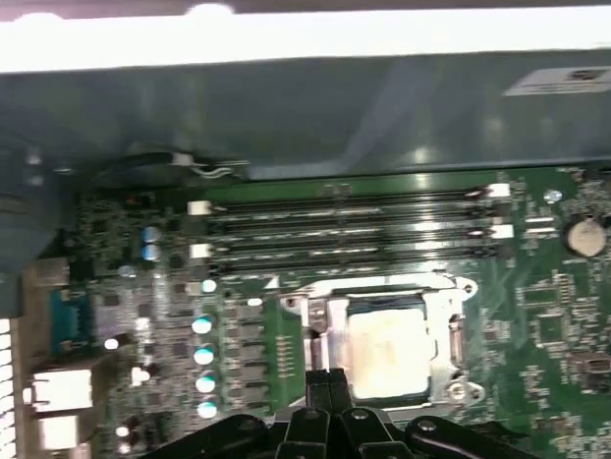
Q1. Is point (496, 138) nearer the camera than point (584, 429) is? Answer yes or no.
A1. Yes.

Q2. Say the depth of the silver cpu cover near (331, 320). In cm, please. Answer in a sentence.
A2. In this image, the depth of the silver cpu cover near (331, 320) is roughly 19.5 cm.

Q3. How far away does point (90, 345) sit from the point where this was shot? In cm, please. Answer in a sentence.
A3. The distance between the lens and point (90, 345) is 19.1 cm.

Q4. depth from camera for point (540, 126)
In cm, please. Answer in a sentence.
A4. The image puts point (540, 126) at a depth of 13.9 cm.

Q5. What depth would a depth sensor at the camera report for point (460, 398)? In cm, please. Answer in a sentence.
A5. The camera's distance to point (460, 398) comes out to 19.8 cm.

